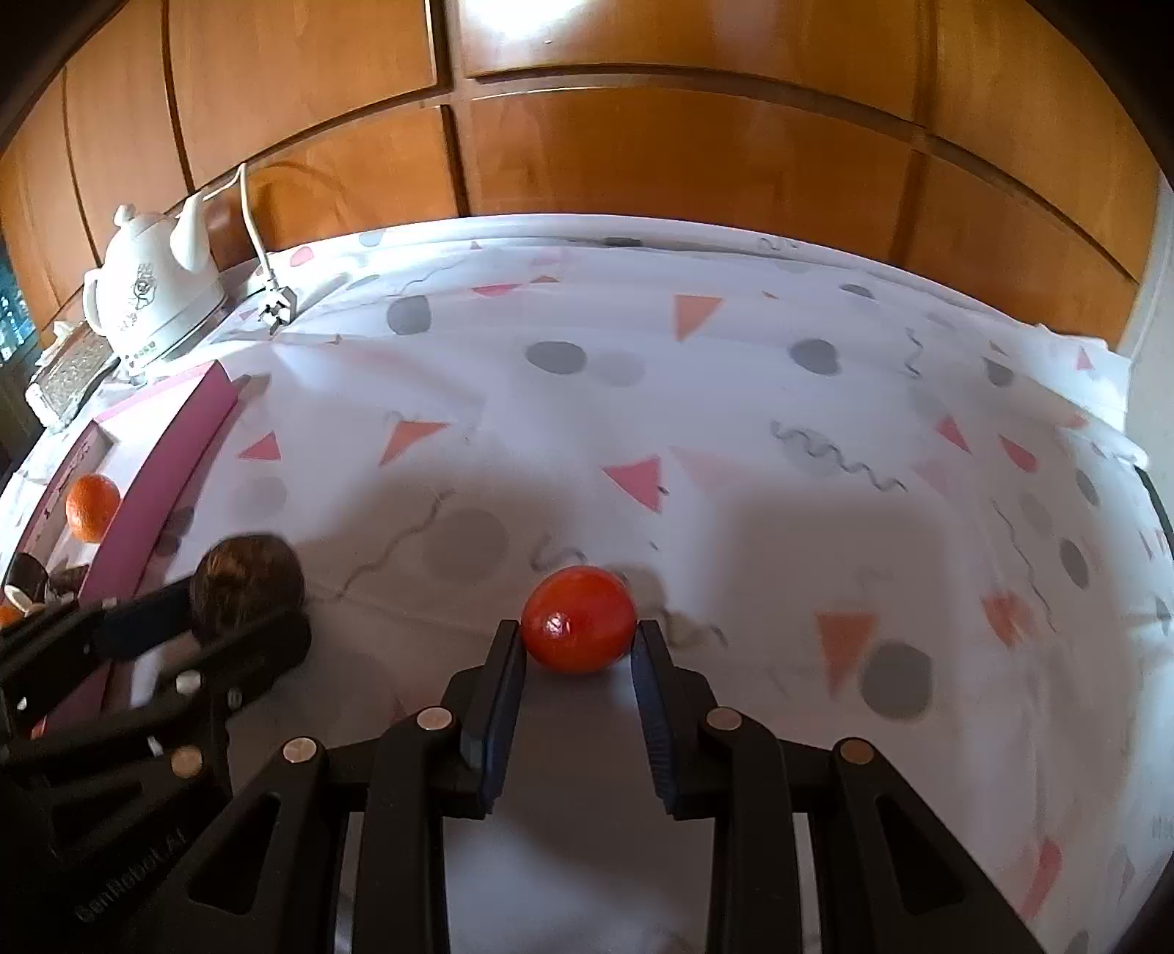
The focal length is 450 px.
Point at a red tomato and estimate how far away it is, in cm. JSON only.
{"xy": [580, 619], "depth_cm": 10.8}
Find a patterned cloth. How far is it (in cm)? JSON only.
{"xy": [734, 409], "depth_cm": 18.8}
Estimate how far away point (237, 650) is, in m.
0.087
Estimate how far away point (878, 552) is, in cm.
14.0
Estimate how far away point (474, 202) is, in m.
0.319
